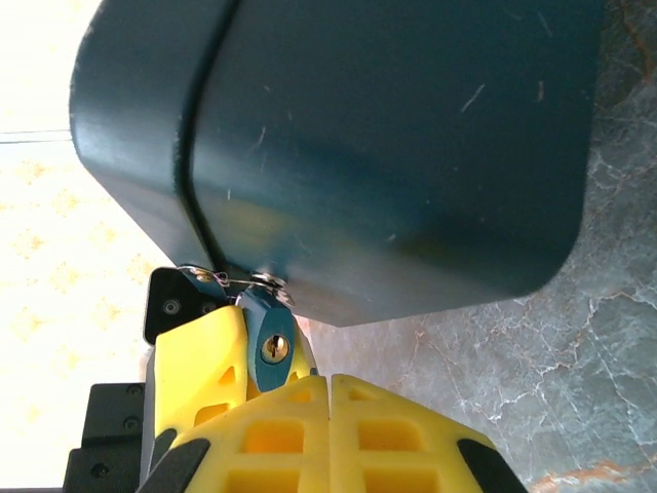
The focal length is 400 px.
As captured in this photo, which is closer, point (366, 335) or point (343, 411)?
point (343, 411)

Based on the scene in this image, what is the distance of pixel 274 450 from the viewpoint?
0.074 m

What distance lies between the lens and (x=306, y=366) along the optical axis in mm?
128

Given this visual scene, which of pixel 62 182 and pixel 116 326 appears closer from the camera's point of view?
pixel 116 326

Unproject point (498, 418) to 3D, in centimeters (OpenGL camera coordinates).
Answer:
(7.1, -7.6, -17.2)

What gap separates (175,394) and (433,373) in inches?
6.18

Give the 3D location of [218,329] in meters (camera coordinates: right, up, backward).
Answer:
(-0.035, -0.026, -0.122)

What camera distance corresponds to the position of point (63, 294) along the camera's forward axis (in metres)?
0.687

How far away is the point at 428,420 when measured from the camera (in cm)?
7.0

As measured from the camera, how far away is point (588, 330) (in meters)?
0.121

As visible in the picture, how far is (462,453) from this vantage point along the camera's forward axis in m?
0.061

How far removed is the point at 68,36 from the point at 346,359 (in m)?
0.578

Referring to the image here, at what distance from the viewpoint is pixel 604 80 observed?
10.6cm

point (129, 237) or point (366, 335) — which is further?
point (129, 237)

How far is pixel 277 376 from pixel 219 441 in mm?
52

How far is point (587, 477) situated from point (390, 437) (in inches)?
3.86

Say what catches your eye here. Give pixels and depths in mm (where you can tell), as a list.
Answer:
- dark box (390, 154)
- brass keyhole (274, 348): 115 mm

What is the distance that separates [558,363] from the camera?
0.134m
